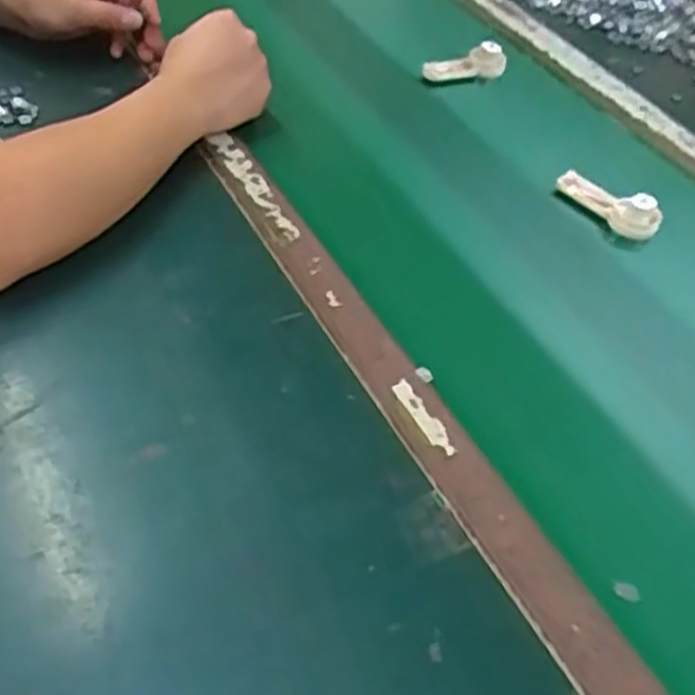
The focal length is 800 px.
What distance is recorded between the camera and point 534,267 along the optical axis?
0.758m

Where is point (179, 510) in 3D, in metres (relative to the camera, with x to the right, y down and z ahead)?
(-0.097, 0.095, 0.448)

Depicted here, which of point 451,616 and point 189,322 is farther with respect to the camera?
point 189,322

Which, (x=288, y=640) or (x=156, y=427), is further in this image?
(x=156, y=427)

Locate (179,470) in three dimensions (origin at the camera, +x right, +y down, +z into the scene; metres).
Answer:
(-0.102, 0.075, 0.469)

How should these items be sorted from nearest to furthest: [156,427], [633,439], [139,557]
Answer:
1. [139,557]
2. [156,427]
3. [633,439]

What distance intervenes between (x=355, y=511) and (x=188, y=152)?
36.8 centimetres

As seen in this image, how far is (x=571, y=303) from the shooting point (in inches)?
29.25

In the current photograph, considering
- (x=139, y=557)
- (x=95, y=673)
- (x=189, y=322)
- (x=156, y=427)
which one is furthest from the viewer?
(x=189, y=322)

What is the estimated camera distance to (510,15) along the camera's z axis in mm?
1000

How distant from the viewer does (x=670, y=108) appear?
890 millimetres

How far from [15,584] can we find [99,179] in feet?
1.019

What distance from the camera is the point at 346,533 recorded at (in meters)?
0.463

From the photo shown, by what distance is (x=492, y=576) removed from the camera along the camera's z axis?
1.500 ft

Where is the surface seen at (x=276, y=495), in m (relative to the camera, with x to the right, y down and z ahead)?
(-0.043, 0.088, 0.470)

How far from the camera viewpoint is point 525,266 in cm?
76.1

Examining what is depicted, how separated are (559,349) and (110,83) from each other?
19.19 inches

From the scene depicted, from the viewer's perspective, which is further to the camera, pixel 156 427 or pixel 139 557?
pixel 156 427

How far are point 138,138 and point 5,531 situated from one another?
0.344 metres

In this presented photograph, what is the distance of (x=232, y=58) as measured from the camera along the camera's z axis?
0.690 metres

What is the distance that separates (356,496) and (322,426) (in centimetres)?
5.5

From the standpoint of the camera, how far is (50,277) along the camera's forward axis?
0.567 meters

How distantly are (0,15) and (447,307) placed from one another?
0.528 m
